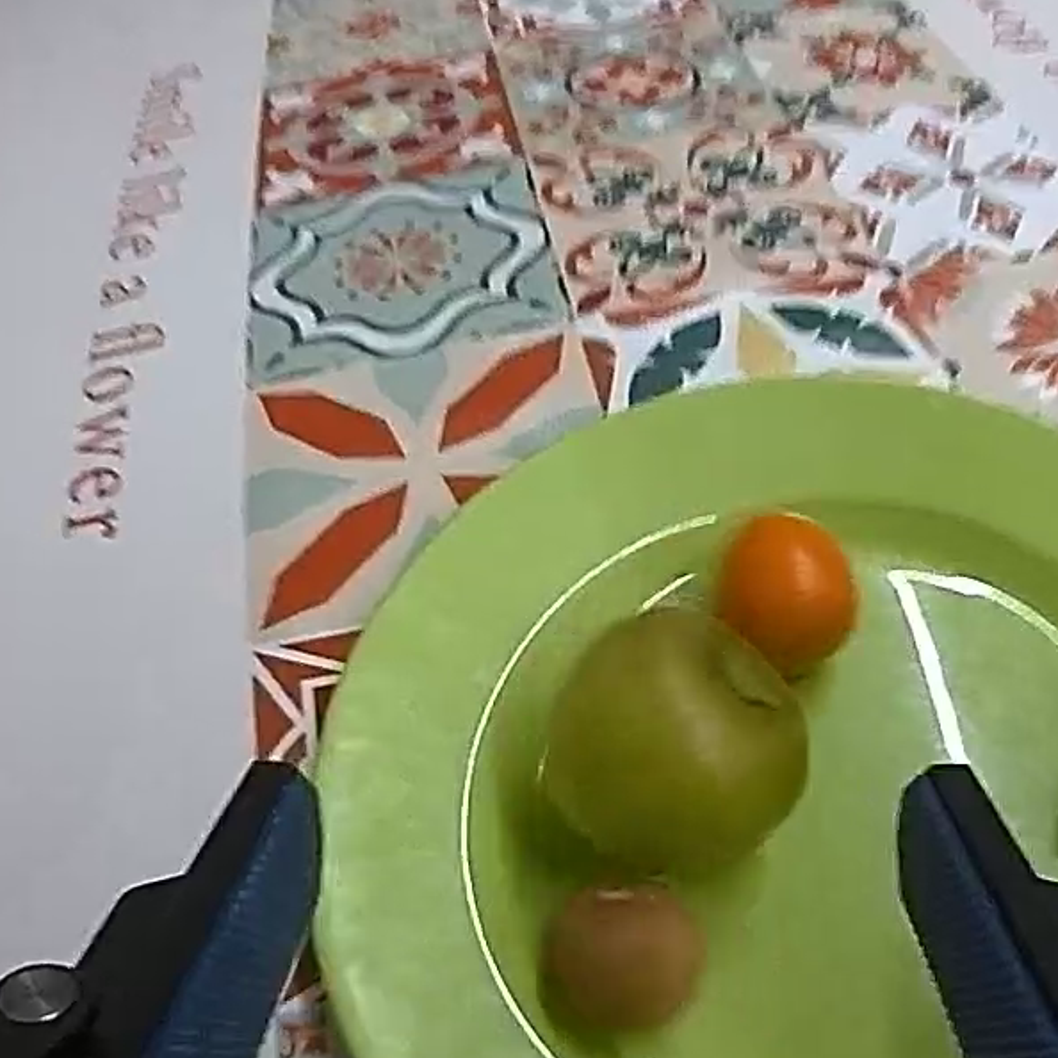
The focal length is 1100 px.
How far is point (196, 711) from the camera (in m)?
0.242
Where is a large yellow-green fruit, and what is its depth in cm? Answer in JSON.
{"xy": [675, 750], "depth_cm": 18.0}
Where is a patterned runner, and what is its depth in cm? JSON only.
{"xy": [597, 130], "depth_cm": 38.7}
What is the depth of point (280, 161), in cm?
38.8
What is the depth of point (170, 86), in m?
0.437
